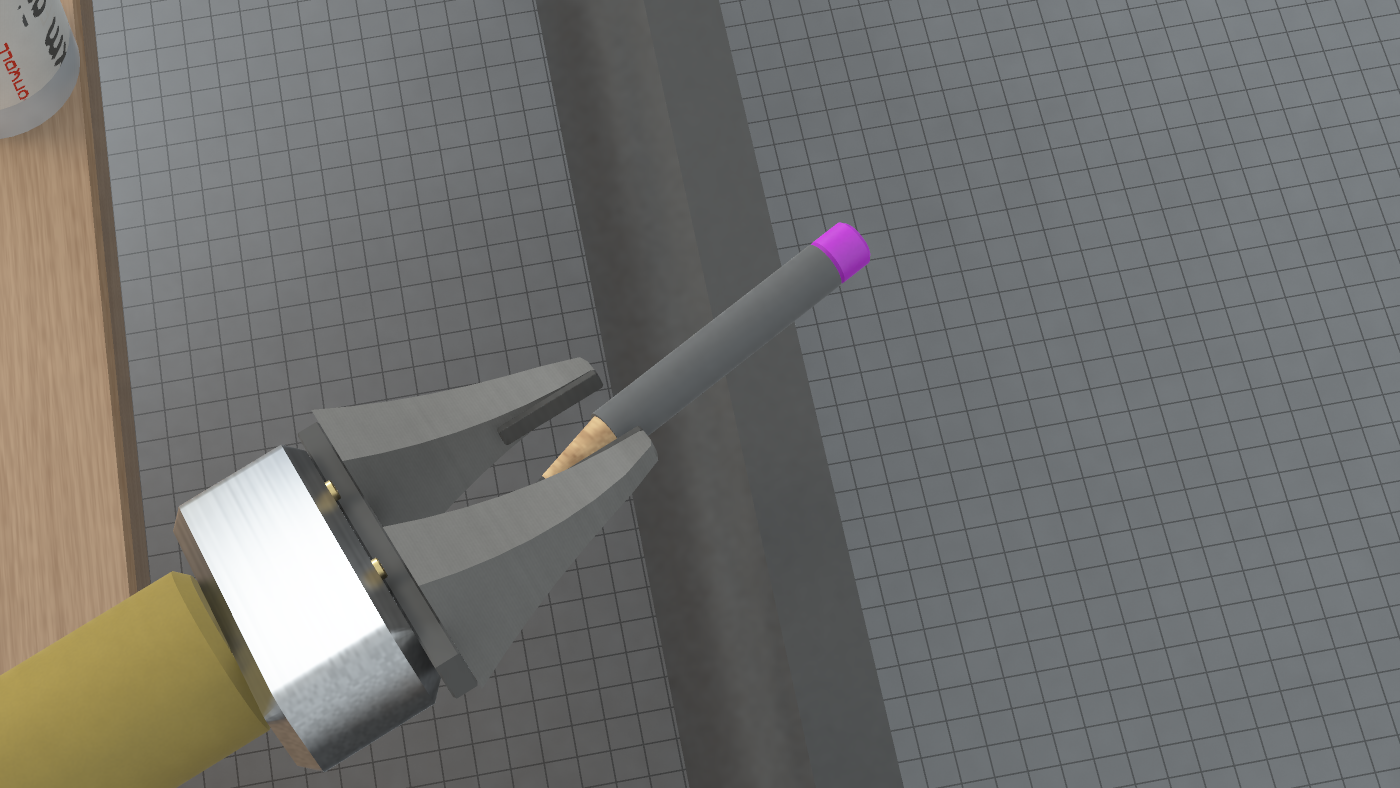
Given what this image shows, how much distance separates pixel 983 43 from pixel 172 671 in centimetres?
107.1

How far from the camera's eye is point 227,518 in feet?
1.980

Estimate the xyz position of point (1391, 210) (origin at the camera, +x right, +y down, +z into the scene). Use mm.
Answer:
(392, -104, 1508)

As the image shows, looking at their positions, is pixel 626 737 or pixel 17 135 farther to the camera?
pixel 626 737

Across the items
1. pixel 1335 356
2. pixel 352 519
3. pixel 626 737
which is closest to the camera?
pixel 352 519

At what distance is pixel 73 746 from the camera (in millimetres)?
565

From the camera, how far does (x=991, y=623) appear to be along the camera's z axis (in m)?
1.396

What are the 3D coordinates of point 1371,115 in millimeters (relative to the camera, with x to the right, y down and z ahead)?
(389, -161, 1538)

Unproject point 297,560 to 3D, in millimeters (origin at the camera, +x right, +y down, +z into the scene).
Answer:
(-88, 37, 583)

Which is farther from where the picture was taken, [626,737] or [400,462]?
[626,737]

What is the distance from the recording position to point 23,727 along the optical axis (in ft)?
1.855

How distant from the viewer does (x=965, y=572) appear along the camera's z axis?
1410mm

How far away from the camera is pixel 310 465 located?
61.3 centimetres

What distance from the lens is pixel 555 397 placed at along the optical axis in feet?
2.001

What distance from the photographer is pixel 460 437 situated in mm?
607

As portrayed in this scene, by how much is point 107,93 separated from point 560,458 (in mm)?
1039

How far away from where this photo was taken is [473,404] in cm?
61.4

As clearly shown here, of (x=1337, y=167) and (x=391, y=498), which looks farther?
(x=1337, y=167)

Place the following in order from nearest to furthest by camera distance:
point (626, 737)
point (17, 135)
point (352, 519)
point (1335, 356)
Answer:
point (352, 519), point (17, 135), point (626, 737), point (1335, 356)

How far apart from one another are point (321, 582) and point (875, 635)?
0.843 metres

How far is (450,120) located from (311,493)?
0.968 meters

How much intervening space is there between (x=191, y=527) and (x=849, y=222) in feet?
3.072

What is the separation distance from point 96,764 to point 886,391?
36.51 inches
